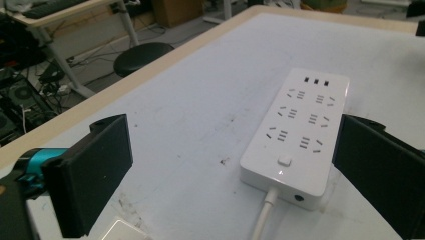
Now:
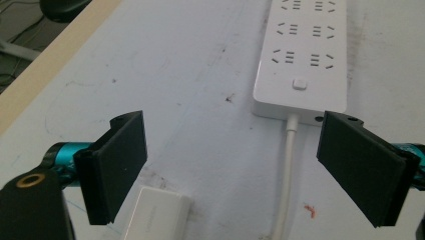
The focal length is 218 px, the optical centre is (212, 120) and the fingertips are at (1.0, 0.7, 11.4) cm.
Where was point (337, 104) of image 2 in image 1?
[315, 186]
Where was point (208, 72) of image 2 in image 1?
[213, 135]
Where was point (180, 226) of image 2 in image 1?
out of view
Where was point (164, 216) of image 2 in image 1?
out of view
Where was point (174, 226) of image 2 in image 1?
out of view
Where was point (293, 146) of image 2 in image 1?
[266, 218]
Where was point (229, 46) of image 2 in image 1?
[237, 118]
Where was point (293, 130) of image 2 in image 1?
[269, 202]
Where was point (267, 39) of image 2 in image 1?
[266, 117]
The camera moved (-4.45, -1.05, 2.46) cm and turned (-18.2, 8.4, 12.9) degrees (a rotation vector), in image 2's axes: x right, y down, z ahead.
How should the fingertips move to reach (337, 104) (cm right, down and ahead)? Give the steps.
Same point in image 1: (315, 186)
Lens distortion: small
Without the rotation = (315, 186) rotated by (18.2, -8.4, -12.9) degrees = (280, 95)
Disparity in x = 280 − 337 = -57 px
Pixels from centre = 280 − 212 = 68 px
Depth = (focal length × move right − pixels from centre × move ahead) / disparity = (218 × (-4.45) − 68 × 2.46) / (-57) = (-970.1 − 167.28) / (-57) = -1137.38 / (-57) = 20.0 cm
Right of the camera = (x − centre x) × depth / focal length = (337 − 212) × 20.0 / 218 = 11.5 cm
Down from the camera = (y − centre y) × depth / focal length = (104 − 120) × 20.0 / 218 = -1.5 cm
Offset = (right, down, depth) − fingertips = (11.5, -1.5, 20.0) − (1.0, 0.7, 11.4) = (10.5, -2.2, 8.6) cm
Would closing now pinch that exact spot? no
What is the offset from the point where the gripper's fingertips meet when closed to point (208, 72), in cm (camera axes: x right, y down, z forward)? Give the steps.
Same point in image 1: (213, 135)
Lens distortion: small
Without the rotation = (213, 135) rotated by (18.2, -8.4, -12.9) degrees = (176, 68)
Disparity in x = 176 − 208 = -32 px
Pixels from centre = 176 − 212 = -36 px
Depth = (focal length × move right − pixels from centre × move ahead) / disparity = (218 × (-4.45) − (-36) × 2.46) / (-32) = (-970.1 − (-88.56)) / (-32) = -881.54 / (-32) = 27.5 cm
Right of the camera = (x − centre x) × depth / focal length = (208 − 212) × 27.5 / 218 = -0.5 cm
Down from the camera = (y − centre y) × depth / focal length = (72 − 120) × 27.5 / 218 = -6.1 cm
Offset = (right, down, depth) − fingertips = (-0.5, -6.1, 27.5) − (1.0, 0.7, 11.4) = (-1.5, -6.8, 16.1) cm
Would closing now pinch that exact spot? no
